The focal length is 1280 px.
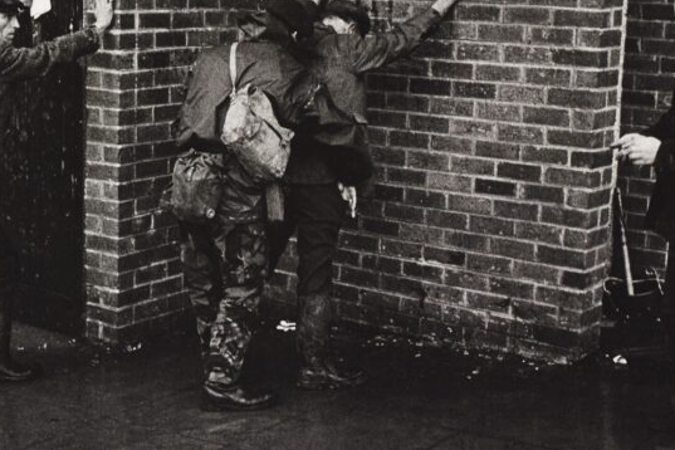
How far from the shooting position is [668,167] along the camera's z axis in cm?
535

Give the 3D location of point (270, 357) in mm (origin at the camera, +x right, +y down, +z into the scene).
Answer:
(-365, 724, 7007)

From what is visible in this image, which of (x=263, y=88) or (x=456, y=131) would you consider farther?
(x=456, y=131)

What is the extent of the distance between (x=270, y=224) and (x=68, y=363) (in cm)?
154

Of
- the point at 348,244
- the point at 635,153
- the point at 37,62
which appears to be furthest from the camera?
the point at 348,244

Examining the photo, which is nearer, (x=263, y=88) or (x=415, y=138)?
(x=263, y=88)

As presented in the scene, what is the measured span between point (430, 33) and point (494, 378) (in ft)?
5.98

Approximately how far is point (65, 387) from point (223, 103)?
172 cm

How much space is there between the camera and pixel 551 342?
683cm

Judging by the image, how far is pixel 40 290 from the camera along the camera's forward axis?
24.5 feet

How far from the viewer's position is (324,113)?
619cm

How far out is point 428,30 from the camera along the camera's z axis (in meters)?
6.53

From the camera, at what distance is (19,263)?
7.59 meters

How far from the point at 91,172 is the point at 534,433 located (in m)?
2.83

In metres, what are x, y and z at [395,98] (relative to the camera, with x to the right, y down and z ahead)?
(0.33, -0.71, 7.18)

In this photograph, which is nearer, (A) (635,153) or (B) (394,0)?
(A) (635,153)

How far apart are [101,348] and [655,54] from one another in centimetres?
370

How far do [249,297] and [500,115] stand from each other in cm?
174

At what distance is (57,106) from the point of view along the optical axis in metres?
7.17

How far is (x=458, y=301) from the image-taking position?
280 inches

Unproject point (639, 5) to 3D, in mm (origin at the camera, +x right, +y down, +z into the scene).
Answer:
(1798, -1309, 7627)

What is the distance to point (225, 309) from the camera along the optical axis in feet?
20.1

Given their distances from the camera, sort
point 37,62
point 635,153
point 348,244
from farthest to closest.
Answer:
point 348,244 → point 37,62 → point 635,153
